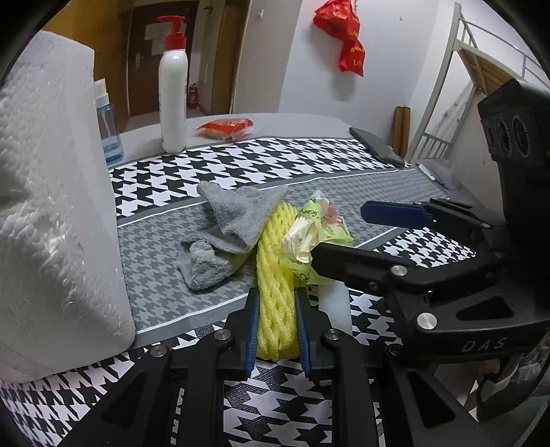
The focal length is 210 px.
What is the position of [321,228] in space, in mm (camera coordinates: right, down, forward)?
(27, -6, 125)

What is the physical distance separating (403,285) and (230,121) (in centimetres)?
32.7

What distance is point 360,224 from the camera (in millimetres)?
211

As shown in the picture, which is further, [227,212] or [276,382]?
[227,212]

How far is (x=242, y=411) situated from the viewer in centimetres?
8.7

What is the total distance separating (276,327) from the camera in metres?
0.098

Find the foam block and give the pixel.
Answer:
[51,206]

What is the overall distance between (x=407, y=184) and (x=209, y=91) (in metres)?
2.910

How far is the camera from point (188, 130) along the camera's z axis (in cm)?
31.1

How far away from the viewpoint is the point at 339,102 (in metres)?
1.318

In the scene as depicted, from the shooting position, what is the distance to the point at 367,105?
1.444 metres

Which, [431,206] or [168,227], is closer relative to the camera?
[431,206]

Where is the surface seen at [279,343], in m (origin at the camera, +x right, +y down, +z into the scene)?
(0.001, 0.051, 0.096)

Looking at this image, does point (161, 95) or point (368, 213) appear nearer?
point (368, 213)

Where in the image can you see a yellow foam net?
(275,295)

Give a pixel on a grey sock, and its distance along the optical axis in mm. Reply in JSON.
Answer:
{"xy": [233, 223], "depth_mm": 138}

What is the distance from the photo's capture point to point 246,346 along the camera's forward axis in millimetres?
77

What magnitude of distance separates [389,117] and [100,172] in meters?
2.341

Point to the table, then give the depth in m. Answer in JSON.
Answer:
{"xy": [344, 161], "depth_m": 0.317}

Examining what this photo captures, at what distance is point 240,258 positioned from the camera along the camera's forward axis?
138 millimetres

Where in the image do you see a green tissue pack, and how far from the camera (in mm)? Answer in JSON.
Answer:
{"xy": [309, 241], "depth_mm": 119}

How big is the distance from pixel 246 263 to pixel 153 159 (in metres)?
0.210
